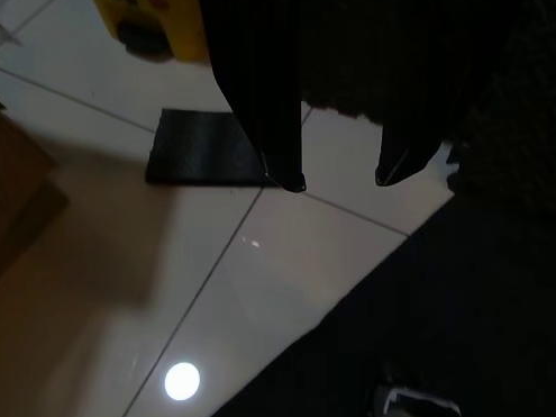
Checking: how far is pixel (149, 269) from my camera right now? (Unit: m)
0.625 m.
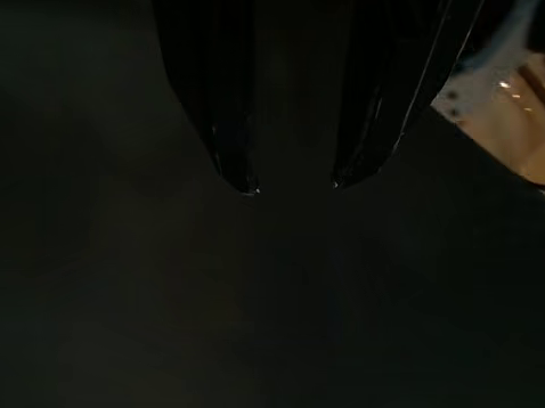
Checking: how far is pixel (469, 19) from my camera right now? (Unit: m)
0.063 m.
